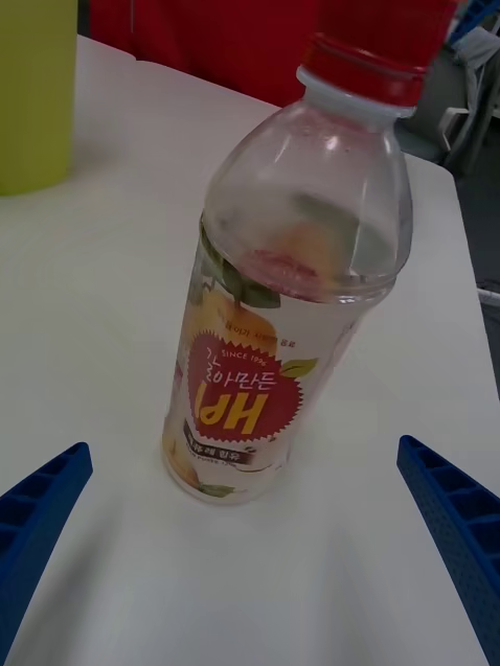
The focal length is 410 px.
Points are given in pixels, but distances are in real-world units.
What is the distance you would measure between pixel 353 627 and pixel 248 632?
4.9 centimetres

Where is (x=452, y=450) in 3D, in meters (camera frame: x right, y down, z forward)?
(0.134, 0.078, 0.271)

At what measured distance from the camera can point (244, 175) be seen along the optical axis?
0.368 ft

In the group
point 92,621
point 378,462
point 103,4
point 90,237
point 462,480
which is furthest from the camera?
point 103,4

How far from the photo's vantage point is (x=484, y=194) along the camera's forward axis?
2.816m

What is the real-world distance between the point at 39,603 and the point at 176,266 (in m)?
0.241

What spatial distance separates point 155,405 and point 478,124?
2.434 metres

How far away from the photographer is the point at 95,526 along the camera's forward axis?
0.188 m

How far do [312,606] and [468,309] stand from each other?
320 millimetres

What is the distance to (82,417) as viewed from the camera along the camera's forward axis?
0.735 ft

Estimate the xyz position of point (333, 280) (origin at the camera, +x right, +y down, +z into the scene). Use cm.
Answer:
(2.3, -1.4, 11.4)

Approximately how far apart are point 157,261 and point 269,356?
0.742ft

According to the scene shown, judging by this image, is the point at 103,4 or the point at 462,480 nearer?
the point at 462,480

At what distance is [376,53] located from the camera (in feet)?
0.299

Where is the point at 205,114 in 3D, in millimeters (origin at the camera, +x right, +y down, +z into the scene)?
(-66, -326, 611)

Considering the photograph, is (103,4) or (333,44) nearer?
(333,44)

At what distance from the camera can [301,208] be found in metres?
0.108

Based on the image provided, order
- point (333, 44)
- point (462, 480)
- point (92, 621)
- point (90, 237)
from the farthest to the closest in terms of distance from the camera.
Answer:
point (90, 237), point (92, 621), point (462, 480), point (333, 44)

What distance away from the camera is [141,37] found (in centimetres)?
78.8

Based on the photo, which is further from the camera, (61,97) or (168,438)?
(61,97)

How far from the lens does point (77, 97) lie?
54.4 centimetres

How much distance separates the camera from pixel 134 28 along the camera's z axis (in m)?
0.785

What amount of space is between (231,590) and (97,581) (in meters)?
0.058
